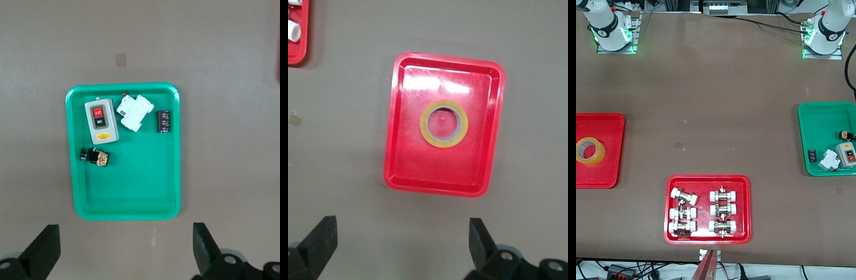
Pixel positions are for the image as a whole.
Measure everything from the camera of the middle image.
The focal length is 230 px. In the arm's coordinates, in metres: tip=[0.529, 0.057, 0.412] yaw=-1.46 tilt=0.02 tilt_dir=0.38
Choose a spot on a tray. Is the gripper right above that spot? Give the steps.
Tray: pixel (401, 169)
Where the gripper would land: (415, 148)
Error right in the image ≈ -0.036 m
Error up in the image ≈ -0.055 m
Image right, in the arm's axes = (cos(yaw), sin(yaw)) = (cos(-1.46), sin(-1.46)) = (0.111, -0.994)
Image up, in the arm's axes = (-sin(yaw), cos(yaw)) = (0.994, 0.111)
Move = error right * image right + error up * image up = -0.036 * (0.111, -0.994) + (-0.055) * (0.994, 0.111) = (-0.059, 0.030) m
Target = tip + move = (0.529, 0.057) + (-0.059, 0.030) = (0.470, 0.087) m
Length of the move = sqrt((-0.059)^2 + 0.030^2) = 0.066 m
Lined up (within 0.02 m)? 0.066 >= 0.02, so no
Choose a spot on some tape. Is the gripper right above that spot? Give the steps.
Tape: pixel (443, 124)
Where the gripper would land: (415, 148)
Error right in the image ≈ 0.073 m
Error up in the image ≈ 0.060 m
Image right, in the arm's axes = (cos(yaw), sin(yaw)) = (cos(-1.46), sin(-1.46)) = (0.111, -0.994)
Image up, in the arm's axes = (-sin(yaw), cos(yaw)) = (0.994, 0.111)
Move = error right * image right + error up * image up = 0.073 * (0.111, -0.994) + 0.060 * (0.994, 0.111) = (0.068, -0.066) m
Target = tip + move = (0.529, 0.057) + (0.068, -0.066) = (0.597, -0.009) m
Length of the move = sqrt(0.068^2 + (-0.066)^2) = 0.095 m
Lined up (within 0.02 m)? 0.095 >= 0.02, so no
